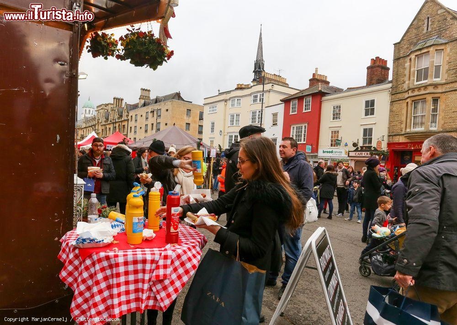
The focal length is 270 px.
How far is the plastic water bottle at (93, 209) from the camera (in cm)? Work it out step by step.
Opposite edges: (93, 193), (92, 222)
Real span ≈ 35.0 cm
Apparent span = √((93 − 92)² + (222 − 193)²) = 29 px
Distance = focal length × real span / apparent span = 270 × 35.0 / 29 = 325.9 cm
